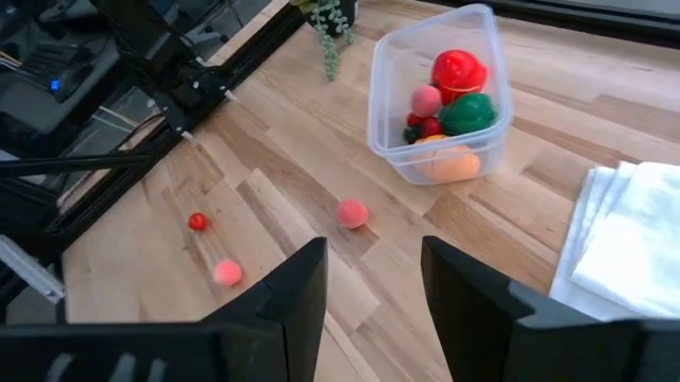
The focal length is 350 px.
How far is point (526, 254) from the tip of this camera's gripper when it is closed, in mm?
233

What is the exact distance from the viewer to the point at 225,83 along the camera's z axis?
655 mm

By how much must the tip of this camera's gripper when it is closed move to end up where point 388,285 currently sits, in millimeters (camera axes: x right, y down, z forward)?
(28, 71, 220)

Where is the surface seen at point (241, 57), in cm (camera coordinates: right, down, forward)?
(-20.8, -26.5, 68.2)

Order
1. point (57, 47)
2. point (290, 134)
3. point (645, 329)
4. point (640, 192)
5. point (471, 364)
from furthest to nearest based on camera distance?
point (57, 47) > point (290, 134) > point (640, 192) > point (471, 364) > point (645, 329)

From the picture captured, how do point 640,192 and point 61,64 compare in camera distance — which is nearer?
point 640,192

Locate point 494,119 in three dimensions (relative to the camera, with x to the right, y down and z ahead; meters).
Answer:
(0.143, -0.070, 0.335)

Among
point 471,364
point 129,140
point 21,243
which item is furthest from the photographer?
point 129,140

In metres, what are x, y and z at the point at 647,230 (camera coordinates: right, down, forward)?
(0.226, 0.029, 0.259)

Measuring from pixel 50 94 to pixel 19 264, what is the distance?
0.637m

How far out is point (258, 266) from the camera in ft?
1.338

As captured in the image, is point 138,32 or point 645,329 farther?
point 138,32

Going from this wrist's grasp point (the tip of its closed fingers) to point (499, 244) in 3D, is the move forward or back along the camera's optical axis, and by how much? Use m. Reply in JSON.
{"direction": "forward", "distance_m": 0.195}

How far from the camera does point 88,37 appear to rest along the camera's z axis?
1013 millimetres

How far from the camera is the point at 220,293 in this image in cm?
41.3

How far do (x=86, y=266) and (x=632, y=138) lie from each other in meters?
0.751

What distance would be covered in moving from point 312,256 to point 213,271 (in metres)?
0.393

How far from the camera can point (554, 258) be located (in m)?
0.280

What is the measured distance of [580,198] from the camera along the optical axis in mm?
292

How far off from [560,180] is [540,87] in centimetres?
12.0

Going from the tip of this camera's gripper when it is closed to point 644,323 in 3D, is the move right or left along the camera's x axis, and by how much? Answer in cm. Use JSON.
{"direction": "right", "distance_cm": 2.1}

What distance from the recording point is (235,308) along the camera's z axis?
0.063 m

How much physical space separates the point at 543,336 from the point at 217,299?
0.416m

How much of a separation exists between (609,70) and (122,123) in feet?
9.429

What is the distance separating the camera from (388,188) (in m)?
0.387

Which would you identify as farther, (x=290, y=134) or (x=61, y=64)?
(x=61, y=64)

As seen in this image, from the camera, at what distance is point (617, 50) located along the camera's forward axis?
0.352 metres
